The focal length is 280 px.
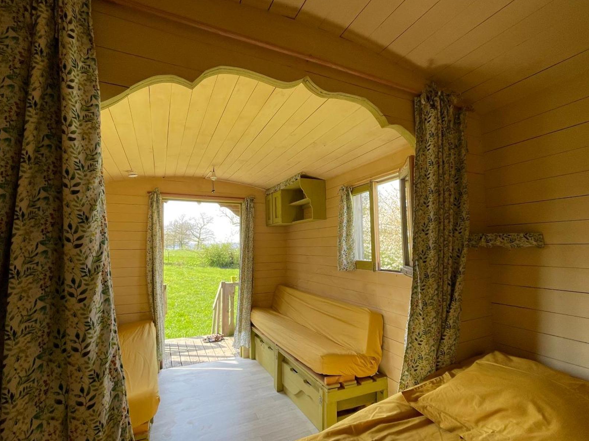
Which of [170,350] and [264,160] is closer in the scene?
[264,160]

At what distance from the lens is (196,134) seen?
2.52m

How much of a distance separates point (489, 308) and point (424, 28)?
1.78 m

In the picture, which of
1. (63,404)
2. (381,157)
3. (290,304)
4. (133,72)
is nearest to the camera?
(63,404)

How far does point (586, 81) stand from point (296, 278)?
3733 mm

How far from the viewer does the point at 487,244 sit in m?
1.72

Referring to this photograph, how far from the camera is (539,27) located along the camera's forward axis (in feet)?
4.04

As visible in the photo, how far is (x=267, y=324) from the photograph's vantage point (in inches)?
147

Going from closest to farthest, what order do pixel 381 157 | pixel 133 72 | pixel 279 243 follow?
pixel 133 72
pixel 381 157
pixel 279 243

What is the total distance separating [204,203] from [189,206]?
235 millimetres

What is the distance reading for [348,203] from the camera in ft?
10.4

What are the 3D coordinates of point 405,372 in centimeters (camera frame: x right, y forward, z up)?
(68, 165, -92)

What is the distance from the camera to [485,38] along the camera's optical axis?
133 cm

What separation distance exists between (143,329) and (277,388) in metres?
1.80

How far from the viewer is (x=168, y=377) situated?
12.2 feet

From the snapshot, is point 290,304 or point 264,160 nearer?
point 264,160

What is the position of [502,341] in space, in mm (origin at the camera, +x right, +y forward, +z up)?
(1403, 1796, -818)

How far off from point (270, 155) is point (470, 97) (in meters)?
1.84

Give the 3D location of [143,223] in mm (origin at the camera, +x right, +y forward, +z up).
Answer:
(-2118, 4190, -60)

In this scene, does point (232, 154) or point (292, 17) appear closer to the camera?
point (292, 17)

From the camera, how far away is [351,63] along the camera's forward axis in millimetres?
1490

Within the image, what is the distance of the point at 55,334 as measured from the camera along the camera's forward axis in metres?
0.93

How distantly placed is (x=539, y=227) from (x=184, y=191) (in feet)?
13.8
